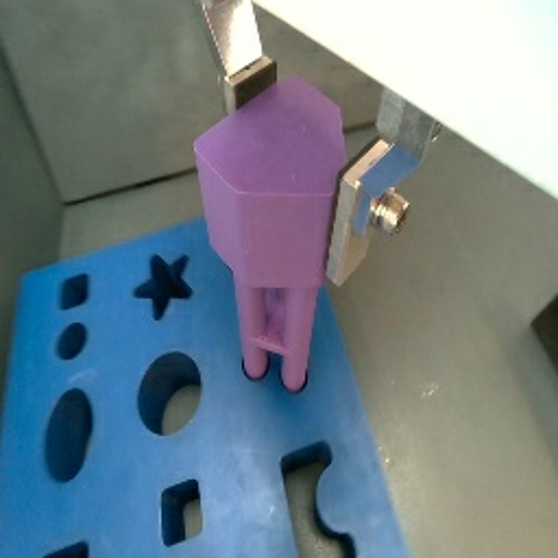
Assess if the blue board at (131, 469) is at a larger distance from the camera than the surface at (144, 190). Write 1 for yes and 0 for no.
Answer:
0
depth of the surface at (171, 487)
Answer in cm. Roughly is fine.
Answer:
20 centimeters.
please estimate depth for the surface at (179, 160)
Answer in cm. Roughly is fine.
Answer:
38 centimeters.
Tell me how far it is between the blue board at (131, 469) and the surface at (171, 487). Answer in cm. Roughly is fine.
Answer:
3 centimeters.
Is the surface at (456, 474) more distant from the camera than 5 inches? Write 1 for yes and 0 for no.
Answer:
1
